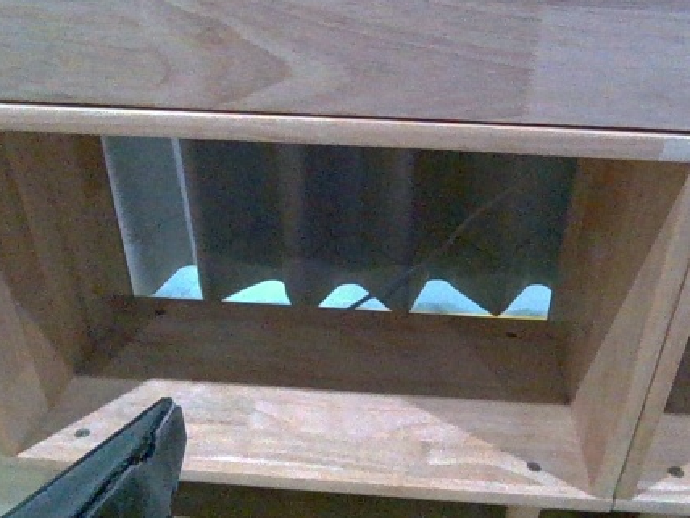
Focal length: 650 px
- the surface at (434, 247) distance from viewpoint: 84 cm
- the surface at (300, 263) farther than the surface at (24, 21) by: 45 cm
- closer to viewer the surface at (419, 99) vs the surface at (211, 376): the surface at (419, 99)
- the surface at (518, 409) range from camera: 69 cm
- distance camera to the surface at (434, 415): 69 cm
